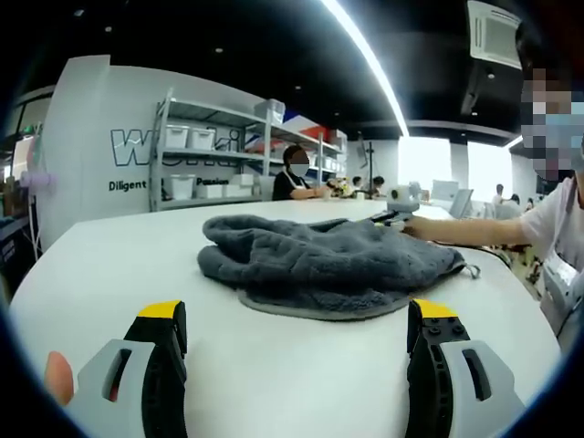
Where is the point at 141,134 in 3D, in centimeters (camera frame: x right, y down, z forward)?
(-193.8, -106.5, 168.3)

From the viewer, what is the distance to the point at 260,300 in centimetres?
17.9

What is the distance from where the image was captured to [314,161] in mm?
3849

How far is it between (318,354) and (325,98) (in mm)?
4463

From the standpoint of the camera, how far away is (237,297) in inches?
7.26

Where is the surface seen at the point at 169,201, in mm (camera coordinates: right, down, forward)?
(-1331, -189, 1719)

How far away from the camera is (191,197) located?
2043 mm

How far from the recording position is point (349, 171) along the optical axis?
5946 millimetres

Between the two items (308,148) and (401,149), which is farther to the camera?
(401,149)

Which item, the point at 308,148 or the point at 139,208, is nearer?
the point at 139,208

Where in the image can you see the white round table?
(119,265)

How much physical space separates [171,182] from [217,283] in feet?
7.041

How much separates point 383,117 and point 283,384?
19.110 ft

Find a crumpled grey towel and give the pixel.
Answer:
(333,265)

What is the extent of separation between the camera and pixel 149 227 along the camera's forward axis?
1.470 ft

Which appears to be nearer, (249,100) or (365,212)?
(365,212)

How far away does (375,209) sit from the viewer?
1056mm

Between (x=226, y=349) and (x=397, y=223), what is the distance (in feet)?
1.208

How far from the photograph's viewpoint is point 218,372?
87 millimetres
